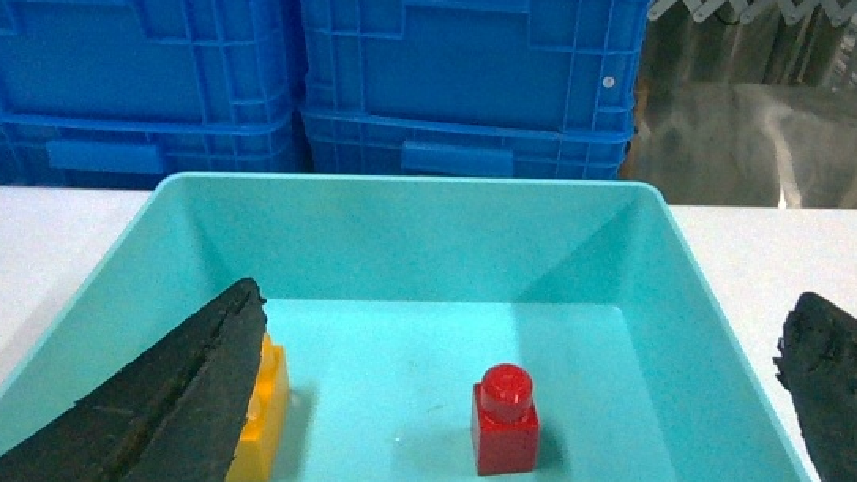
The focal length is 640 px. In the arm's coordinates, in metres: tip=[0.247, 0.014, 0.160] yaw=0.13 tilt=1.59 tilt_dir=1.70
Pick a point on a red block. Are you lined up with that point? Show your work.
Red block: at (505, 419)
Going straight down, the gripper lands: below the picture
Offset right in the picture ≈ 0.013 m
Offset up in the picture ≈ 0.136 m
Picture right, in the arm's axes = (cos(yaw), sin(yaw)) = (cos(0.13), sin(0.13)) = (0.992, 0.130)
Picture up, in the arm's axes = (-sin(yaw), cos(yaw)) = (-0.130, 0.992)
Move = offset right × picture right + offset up × picture up = 0.013 × (0.992, 0.130) + 0.136 × (-0.130, 0.992) = (-0.005, 0.137) m
New position = tip + move = (0.247, 0.014) + (-0.005, 0.137) = (0.242, 0.151) m
Distance to move = √((-0.005)² + 0.137²) = 0.137 m
Lined up (within 0.02 m)? 0.137 ≥ 0.02, so no
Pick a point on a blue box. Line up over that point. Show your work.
Blue box: at (409, 226)
Going straight down, the gripper lands: below the picture
Offset right in the picture ≈ -0.046 m
Offset up in the picture ≈ 0.265 m
Picture right, in the arm's axes = (cos(yaw), sin(yaw)) = (cos(0.13), sin(0.13)) = (0.992, 0.130)
Picture up, in the arm's axes = (-sin(yaw), cos(yaw)) = (-0.130, 0.992)
Move = offset right × picture right + offset up × picture up = -0.046 × (0.992, 0.130) + 0.265 × (-0.130, 0.992) = (-0.080, 0.257) m
New position = tip + move = (0.247, 0.014) + (-0.080, 0.257) = (0.167, 0.271) m
Distance to move = √((-0.080)² + 0.257²) = 0.269 m
Lined up before the move (within 0.02 m)? 0.269 ≥ 0.02, so no
